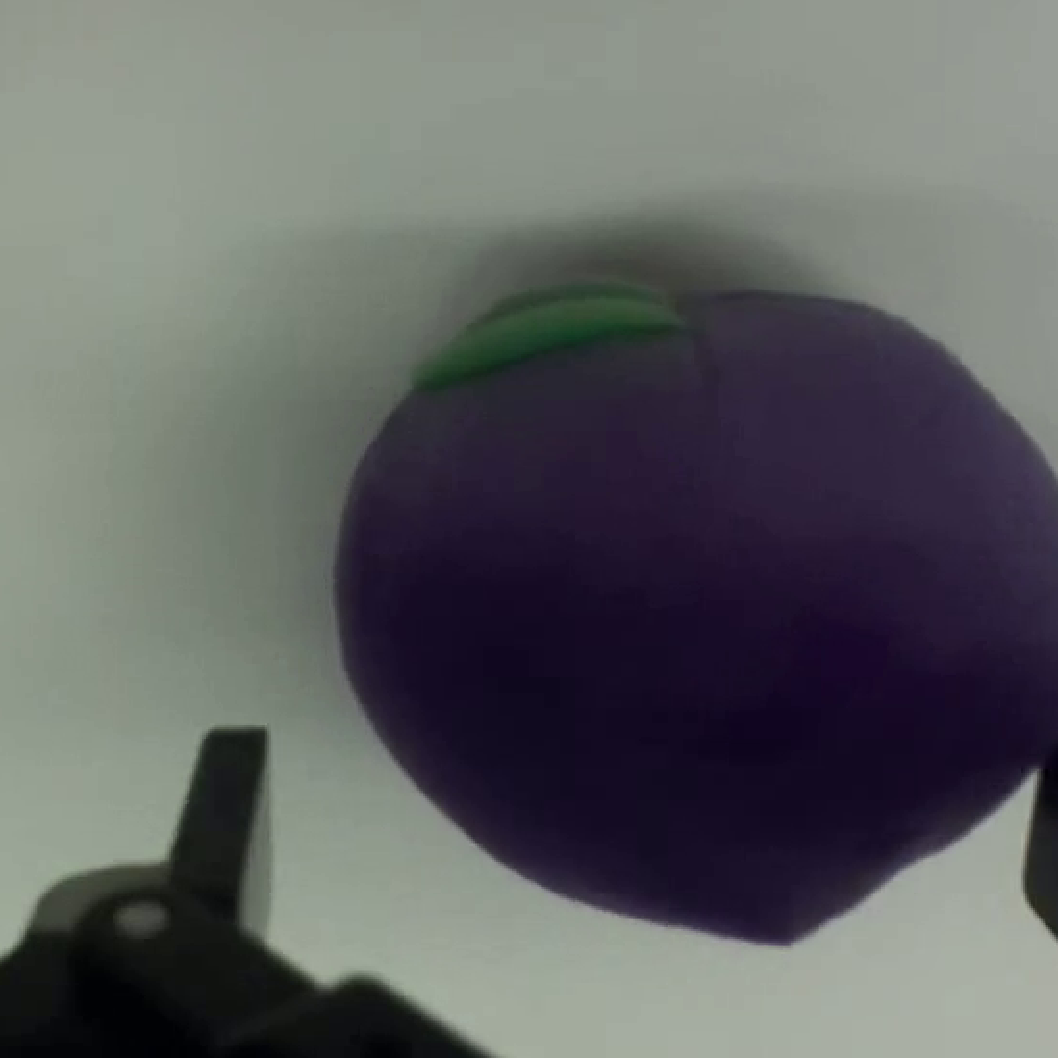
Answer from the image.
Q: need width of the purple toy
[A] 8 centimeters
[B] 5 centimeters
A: A
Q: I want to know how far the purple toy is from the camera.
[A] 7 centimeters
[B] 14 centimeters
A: B
